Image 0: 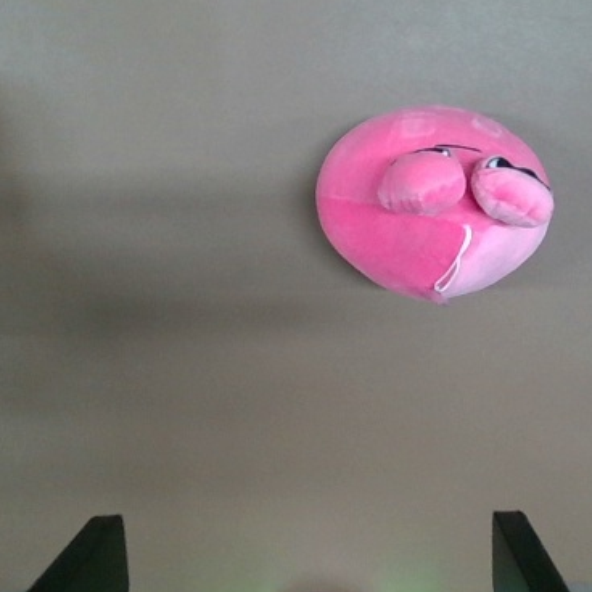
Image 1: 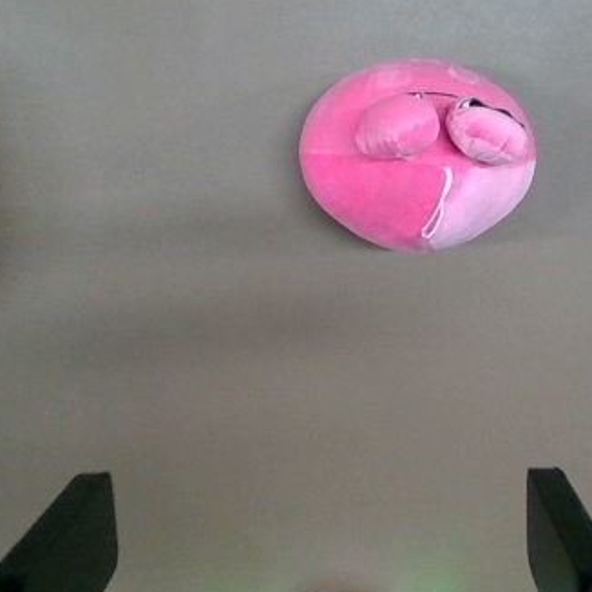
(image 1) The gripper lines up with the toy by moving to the right.
